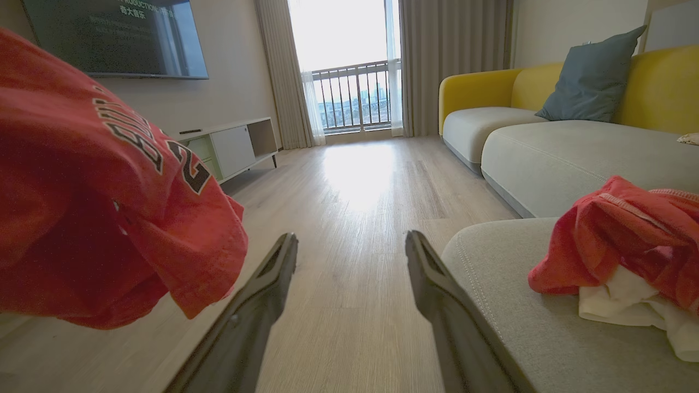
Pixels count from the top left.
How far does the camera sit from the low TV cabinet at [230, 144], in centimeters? 187.2 cm
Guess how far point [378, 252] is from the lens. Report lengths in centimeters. 107.1 cm
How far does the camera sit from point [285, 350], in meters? 0.700 m
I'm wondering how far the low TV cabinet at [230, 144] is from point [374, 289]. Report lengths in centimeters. 150.1 cm
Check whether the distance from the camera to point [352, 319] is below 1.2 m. Yep
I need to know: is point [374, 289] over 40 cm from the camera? Yep
